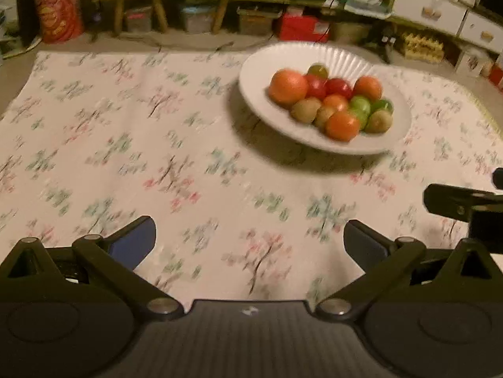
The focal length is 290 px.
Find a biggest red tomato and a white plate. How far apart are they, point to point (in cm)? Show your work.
Biggest red tomato: at (336, 86), depth ~ 33.3 cm
White plate: at (262, 65), depth ~ 35.0 cm
Offset in the image plane ~ 9.3 cm
Depth offset = 35.0 - 33.3 = 1.7 cm
Straight-line distance = sqrt(offset in the image plane**2 + depth offset**2) = sqrt(9.3**2 + 1.7**2) = 9.5 cm
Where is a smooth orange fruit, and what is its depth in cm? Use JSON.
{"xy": [367, 86], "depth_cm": 32.3}
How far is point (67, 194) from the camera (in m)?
0.234
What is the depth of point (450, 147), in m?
0.330
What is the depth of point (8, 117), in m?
0.290
